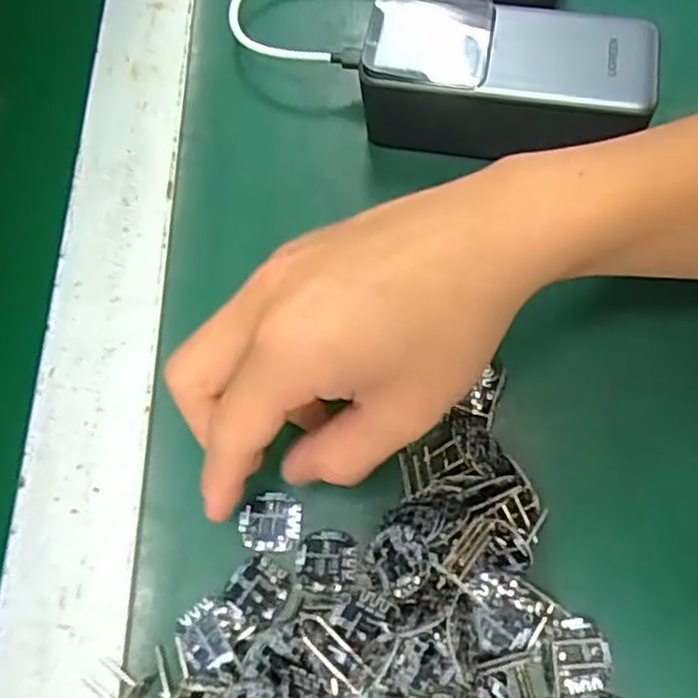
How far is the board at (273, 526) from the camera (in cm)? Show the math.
Opposite edges: (237, 522), (301, 522)
Actual size ≈ 2.5 cm
Size in the image = 301 - 237 = 64 px
Focal length ≈ 710 px
Distance from the camera = focal length * actual size / size in the image = 710 * 2.5 / 64 = 27.7 cm
